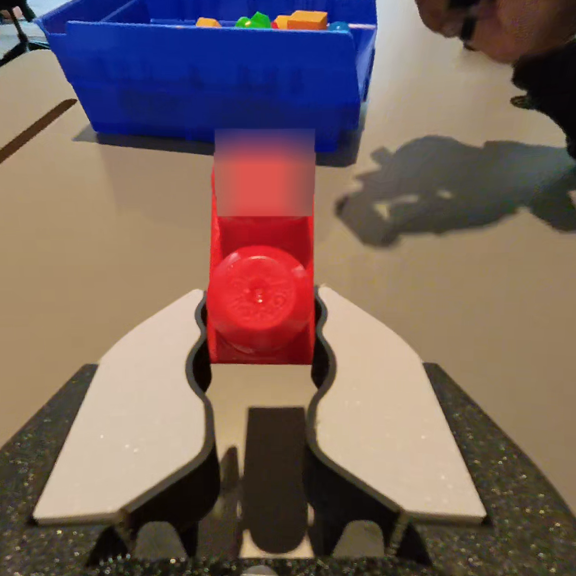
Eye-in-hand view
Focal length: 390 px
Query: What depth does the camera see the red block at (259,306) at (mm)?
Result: 93
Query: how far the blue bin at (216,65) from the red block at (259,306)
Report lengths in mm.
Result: 330
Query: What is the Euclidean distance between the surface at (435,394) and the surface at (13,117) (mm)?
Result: 564
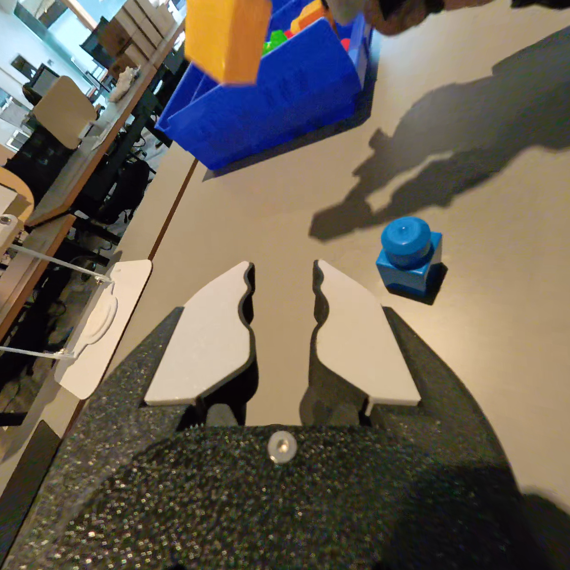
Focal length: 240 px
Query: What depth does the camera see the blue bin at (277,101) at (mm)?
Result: 294
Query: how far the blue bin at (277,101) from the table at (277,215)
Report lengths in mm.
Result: 140
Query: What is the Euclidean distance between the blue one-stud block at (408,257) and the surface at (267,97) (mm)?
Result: 275
